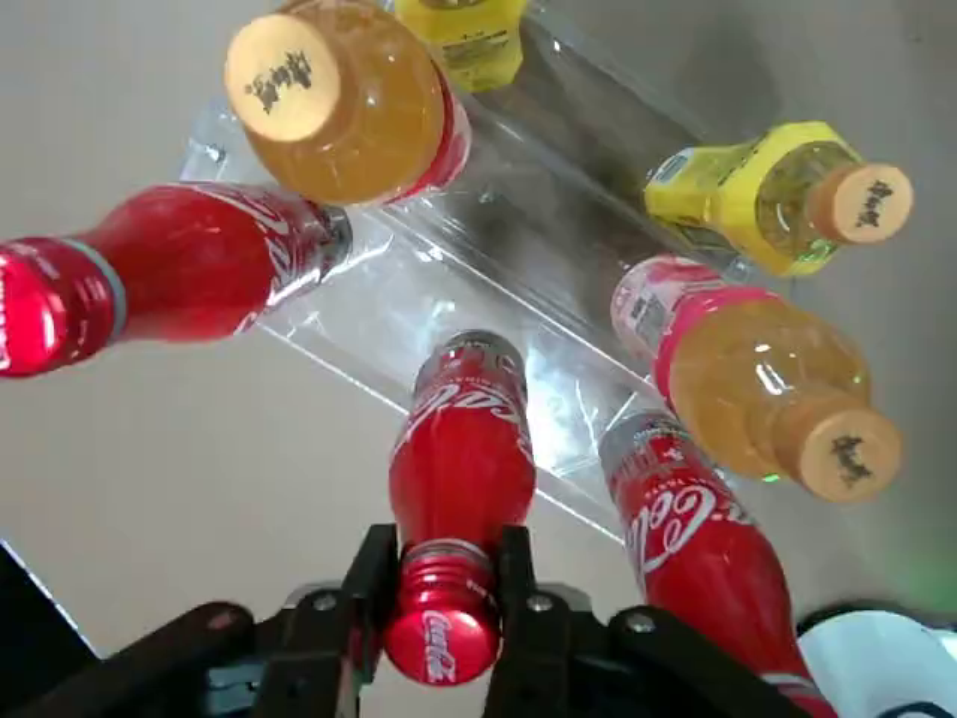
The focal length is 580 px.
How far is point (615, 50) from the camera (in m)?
0.395
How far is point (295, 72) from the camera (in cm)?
13.8
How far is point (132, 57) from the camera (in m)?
0.409
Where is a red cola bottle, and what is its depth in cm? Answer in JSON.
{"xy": [464, 467], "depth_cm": 17.6}
